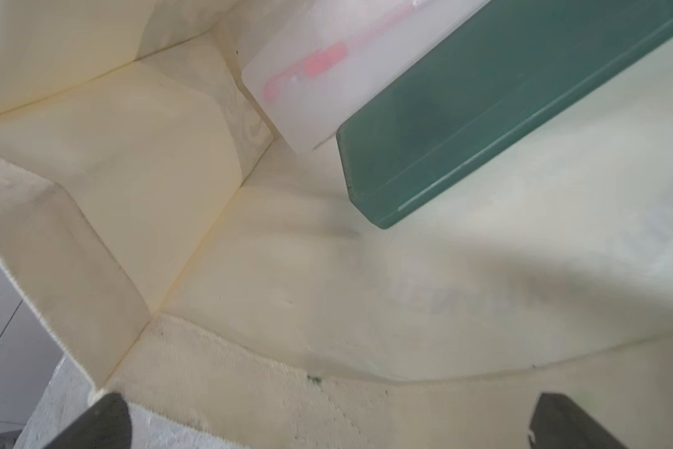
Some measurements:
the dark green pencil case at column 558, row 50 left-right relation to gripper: Right.
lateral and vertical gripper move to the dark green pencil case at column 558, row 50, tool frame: Right 9.2 centimeters; up 5.2 centimeters.
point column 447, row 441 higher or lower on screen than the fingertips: Lower.
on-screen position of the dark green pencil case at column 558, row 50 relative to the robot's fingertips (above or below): Above.
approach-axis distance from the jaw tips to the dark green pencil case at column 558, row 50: 11.2 centimeters.
